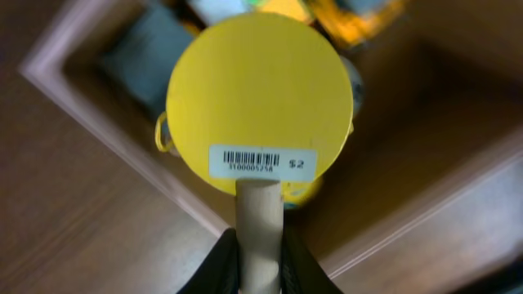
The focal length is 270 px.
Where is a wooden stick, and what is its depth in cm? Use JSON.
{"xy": [258, 192], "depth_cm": 7.2}
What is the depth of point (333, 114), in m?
0.069
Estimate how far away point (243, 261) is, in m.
0.080
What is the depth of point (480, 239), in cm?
28.5
